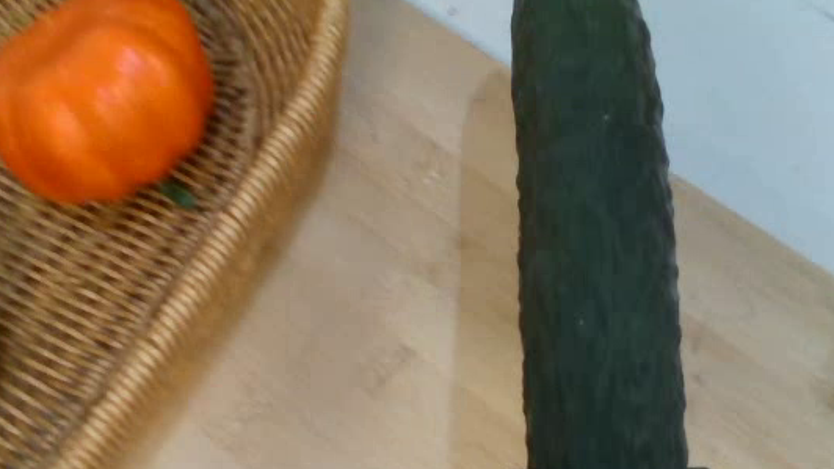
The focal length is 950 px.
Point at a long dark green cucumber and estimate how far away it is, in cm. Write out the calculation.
Position in the image: (602, 331)
Opposite edges: (520, 332), (680, 322)
Size in the image = √((680 - 520)² + (332 - 322)²) = 160 px
True size ≈ 2.9 cm
Depth = focal length × true size / size in the image = 950 × 2.9 / 160 = 17.2 cm
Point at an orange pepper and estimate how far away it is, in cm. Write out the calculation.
Position in the image: (99, 88)
Opposite edges: (7, 165), (197, 29)
Size in the image = √((197 - 7)² + (165 - 29)²) = 234 px
True size ≈ 8.0 cm
Depth = focal length × true size / size in the image = 950 × 8.0 / 234 = 32.5 cm
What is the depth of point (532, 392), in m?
0.173
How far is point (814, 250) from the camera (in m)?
0.348
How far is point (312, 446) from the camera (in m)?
0.328
